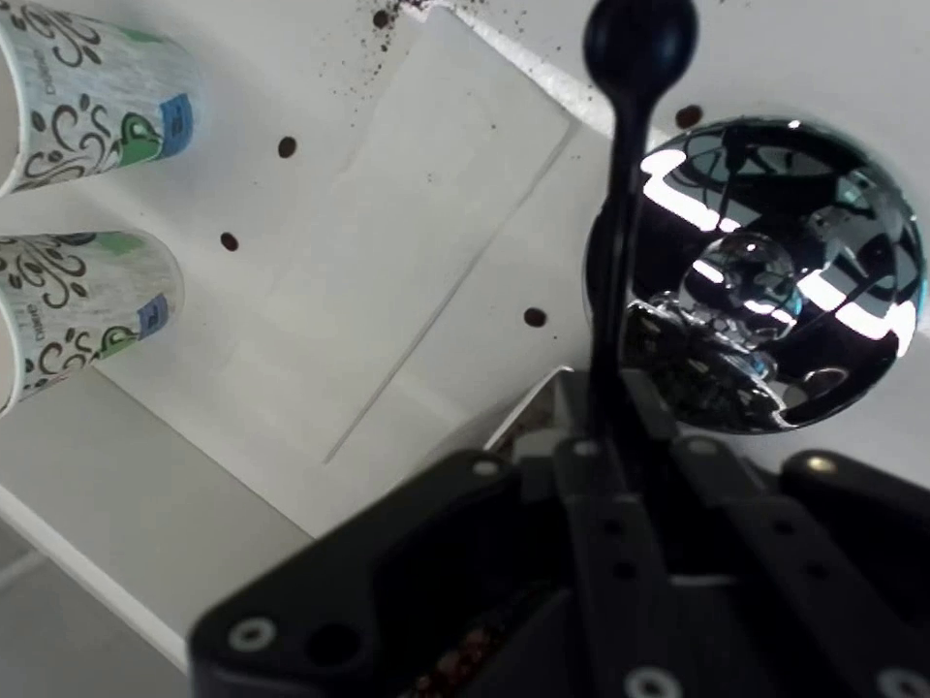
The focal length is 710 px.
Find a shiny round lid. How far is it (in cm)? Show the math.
Pixel: (778, 292)
Edge pixels: (761, 432), (795, 120)
Size in pixels = sqrt((795 - 761)**2 + (432 - 120)**2) = 314 px
True size ~ 12.4 cm
Depth = focal length * true size / size in pixels = 710 * 12.4 / 314 = 28.0 cm
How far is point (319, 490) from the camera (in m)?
0.416
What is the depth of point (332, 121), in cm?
34.4
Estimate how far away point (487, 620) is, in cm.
12.0
